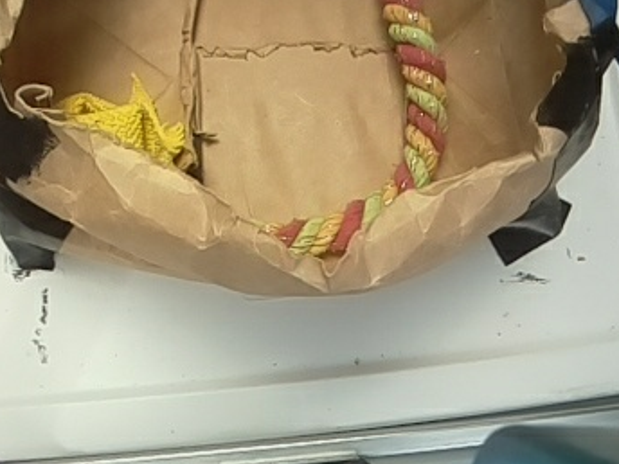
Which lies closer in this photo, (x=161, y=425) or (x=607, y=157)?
(x=161, y=425)

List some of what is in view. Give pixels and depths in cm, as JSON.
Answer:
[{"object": "white bench", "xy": [269, 346], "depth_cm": 28.0}]

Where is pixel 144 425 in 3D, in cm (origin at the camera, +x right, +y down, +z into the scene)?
(-7.6, 9.1, 26.8)

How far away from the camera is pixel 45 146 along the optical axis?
0.571 ft

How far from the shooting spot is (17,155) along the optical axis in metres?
0.174

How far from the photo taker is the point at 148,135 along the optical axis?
0.824ft

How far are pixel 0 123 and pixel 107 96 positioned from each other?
12.2 cm

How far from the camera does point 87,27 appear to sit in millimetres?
292

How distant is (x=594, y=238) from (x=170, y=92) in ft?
0.724

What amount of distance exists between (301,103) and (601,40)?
0.141m

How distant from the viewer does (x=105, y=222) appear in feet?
0.576

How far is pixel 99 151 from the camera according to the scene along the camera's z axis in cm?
17.1

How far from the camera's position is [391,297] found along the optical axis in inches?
11.41

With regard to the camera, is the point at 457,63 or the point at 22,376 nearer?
the point at 22,376

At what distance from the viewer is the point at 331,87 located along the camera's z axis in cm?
30.0

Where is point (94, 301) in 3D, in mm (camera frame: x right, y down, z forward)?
(-103, 33, 274)

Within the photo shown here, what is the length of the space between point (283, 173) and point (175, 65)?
0.250ft
